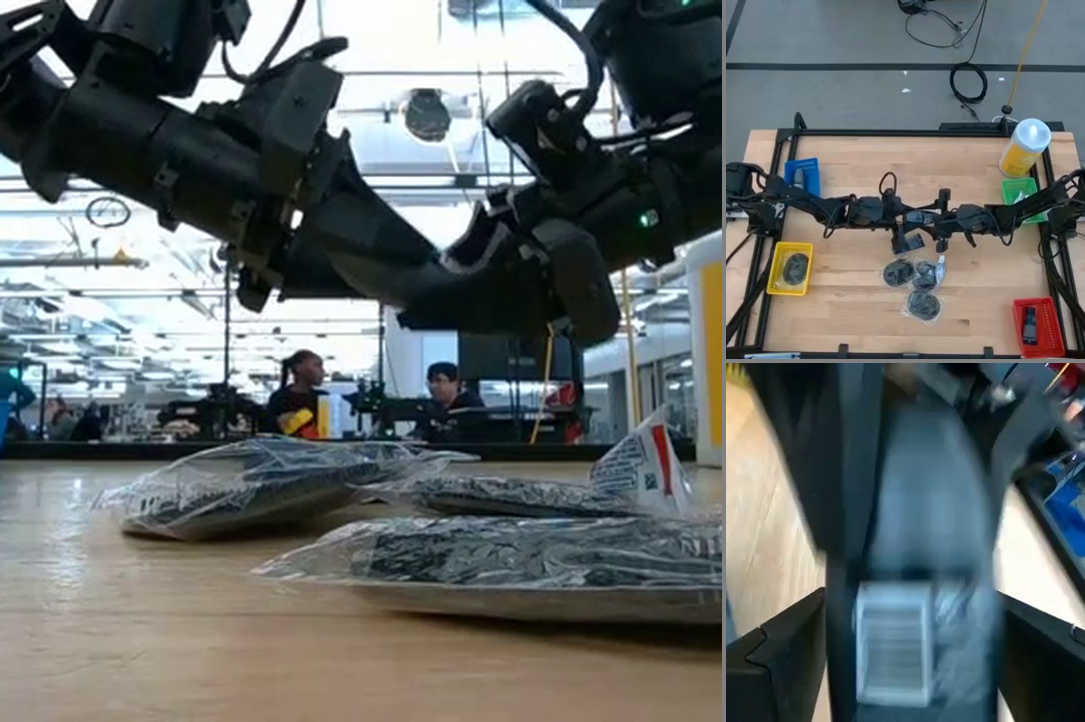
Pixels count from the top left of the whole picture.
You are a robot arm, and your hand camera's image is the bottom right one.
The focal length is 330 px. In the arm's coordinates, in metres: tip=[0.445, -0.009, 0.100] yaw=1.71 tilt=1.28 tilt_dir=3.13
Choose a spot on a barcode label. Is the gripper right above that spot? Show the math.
Barcode label: at (895, 637)
Spot straight below the gripper: (802, 721)
Offset right in the picture ≈ -0.013 m (measured in the arm's xy plane; from this camera angle, the point appears right of the landing spot)
Offset up in the picture ≈ -0.026 m (measured in the arm's xy plane; from this camera angle, the point appears above the landing spot)
Picture right, in the arm's axes = (cos(yaw), sin(yaw)) = (cos(1.71), sin(1.71)) = (-0.139, 0.990)
Picture up, in the arm's axes = (-sin(yaw), cos(yaw)) = (-0.990, -0.139)
Move = offset right × picture right + offset up × picture up = -0.013 × (-0.139, 0.990) + (-0.026) × (-0.990, -0.139) = (0.028, -0.009) m
New position = tip + move = (0.445, -0.009) + (0.028, -0.009) = (0.473, -0.018) m
Length of the move = √(0.028² + (-0.009)²) = 0.029 m
Lined up (within 0.02 m)? 0.029 ≥ 0.02, so no
